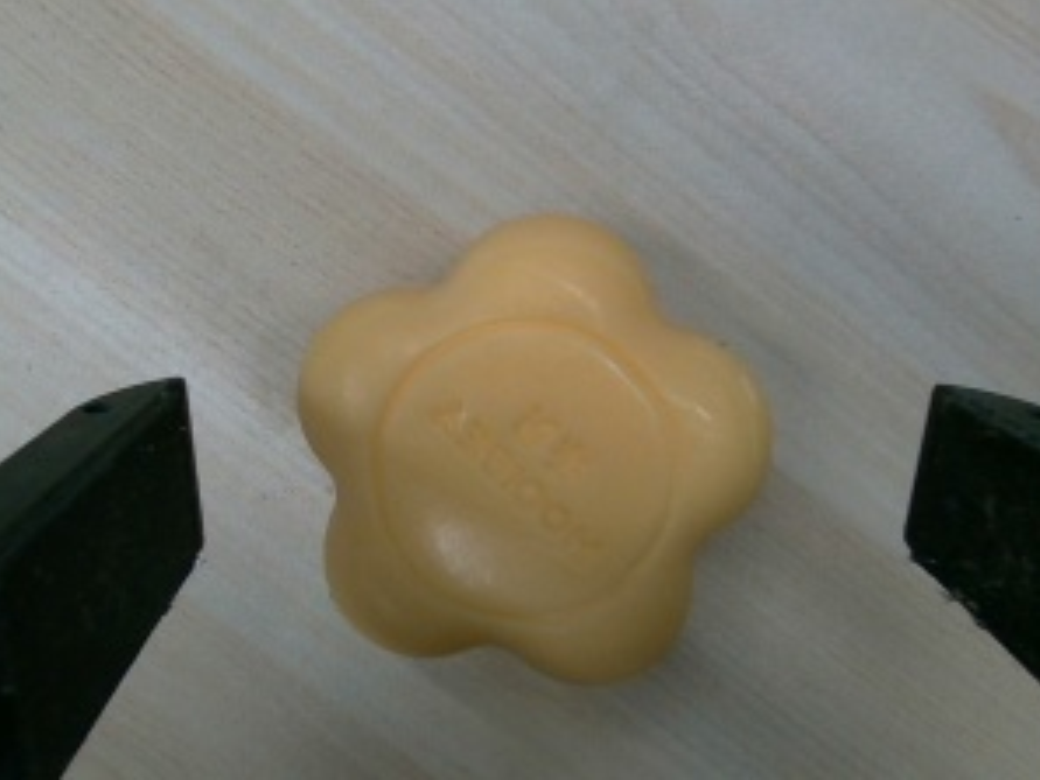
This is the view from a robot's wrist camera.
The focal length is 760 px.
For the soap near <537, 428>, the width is 6.1 centimetres.
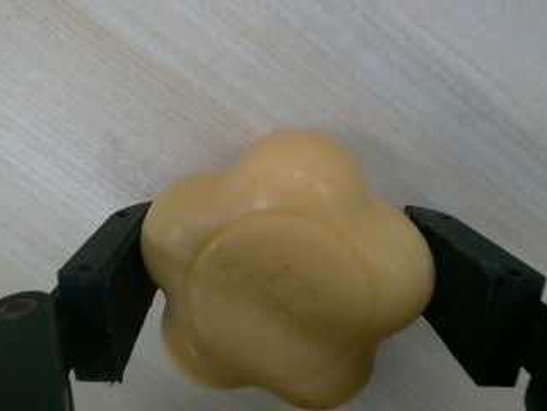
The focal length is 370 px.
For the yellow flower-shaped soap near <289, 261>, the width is 5.2 centimetres.
